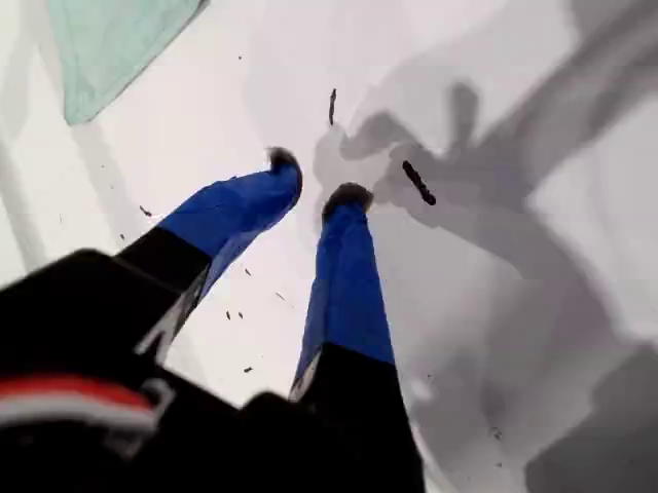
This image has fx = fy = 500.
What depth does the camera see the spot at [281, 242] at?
Close to 0.206 m.

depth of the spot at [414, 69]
Estimated at 0.152 m.

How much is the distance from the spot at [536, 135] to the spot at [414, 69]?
That's roughly 0.042 m.

